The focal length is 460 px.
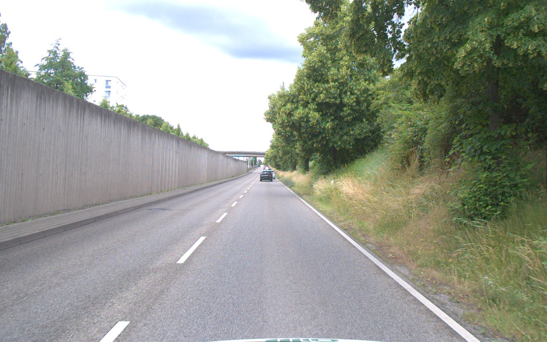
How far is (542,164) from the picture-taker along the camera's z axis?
8.98 metres

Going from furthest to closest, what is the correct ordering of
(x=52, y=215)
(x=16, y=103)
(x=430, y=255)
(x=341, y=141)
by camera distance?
(x=341, y=141), (x=52, y=215), (x=16, y=103), (x=430, y=255)

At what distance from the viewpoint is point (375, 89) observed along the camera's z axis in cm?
2563

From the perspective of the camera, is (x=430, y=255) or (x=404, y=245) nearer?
(x=430, y=255)

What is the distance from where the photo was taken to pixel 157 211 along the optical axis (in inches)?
666

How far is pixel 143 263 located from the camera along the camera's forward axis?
7.52 m

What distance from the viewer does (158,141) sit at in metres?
24.7

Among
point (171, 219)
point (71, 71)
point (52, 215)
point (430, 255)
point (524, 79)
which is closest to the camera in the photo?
point (430, 255)

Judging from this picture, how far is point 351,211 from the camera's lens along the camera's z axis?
15.4 metres

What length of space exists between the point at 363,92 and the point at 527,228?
20120 millimetres

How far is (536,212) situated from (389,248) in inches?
113

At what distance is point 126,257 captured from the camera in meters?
8.07

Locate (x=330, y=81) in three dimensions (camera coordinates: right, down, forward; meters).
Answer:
(3.03, -4.77, 26.58)

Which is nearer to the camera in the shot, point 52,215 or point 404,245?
point 404,245

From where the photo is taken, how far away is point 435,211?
9619mm

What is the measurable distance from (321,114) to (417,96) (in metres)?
15.8

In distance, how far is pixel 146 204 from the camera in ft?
61.1

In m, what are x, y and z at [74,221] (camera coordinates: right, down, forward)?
(-5.27, 1.32, 11.89)

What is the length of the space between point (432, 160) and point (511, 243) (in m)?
6.83

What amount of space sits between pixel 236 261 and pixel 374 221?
606cm

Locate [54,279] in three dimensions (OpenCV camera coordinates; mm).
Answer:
(-3160, 1492, 6500)

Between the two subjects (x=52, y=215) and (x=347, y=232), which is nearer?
(x=347, y=232)

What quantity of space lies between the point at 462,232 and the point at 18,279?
23.2ft
